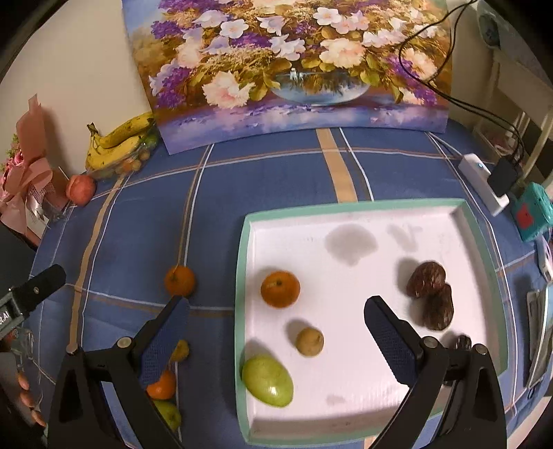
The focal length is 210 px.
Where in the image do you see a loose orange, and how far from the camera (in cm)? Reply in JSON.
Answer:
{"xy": [180, 280], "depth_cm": 20.2}

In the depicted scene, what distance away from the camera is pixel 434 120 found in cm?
28.7

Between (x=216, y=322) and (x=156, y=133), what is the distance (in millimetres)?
421

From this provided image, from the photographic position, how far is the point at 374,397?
13.9cm

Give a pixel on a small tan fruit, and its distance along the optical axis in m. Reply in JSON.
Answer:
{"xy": [310, 341], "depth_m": 0.160}

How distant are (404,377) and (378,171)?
0.887 feet

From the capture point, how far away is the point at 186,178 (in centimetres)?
31.5

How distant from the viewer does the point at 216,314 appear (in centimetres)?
20.5

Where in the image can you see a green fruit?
(169, 413)

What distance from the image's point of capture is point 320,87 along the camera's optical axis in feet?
0.917

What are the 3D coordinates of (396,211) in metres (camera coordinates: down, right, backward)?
(-0.030, 0.142, -0.219)

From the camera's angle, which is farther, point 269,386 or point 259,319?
point 259,319

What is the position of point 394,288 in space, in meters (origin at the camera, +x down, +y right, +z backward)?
(0.053, 0.122, -0.189)

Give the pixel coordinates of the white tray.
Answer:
(349, 413)

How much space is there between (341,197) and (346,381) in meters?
0.203

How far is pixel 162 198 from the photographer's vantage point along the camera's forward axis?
302 millimetres

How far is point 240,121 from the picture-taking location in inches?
12.93

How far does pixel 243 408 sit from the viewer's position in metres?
0.137

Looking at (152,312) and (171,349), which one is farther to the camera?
(152,312)

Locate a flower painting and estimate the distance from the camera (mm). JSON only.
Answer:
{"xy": [294, 66], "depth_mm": 254}

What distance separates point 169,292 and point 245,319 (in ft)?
0.296

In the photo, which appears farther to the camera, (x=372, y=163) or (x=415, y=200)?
(x=372, y=163)

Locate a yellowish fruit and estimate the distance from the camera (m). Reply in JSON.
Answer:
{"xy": [181, 351], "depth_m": 0.175}
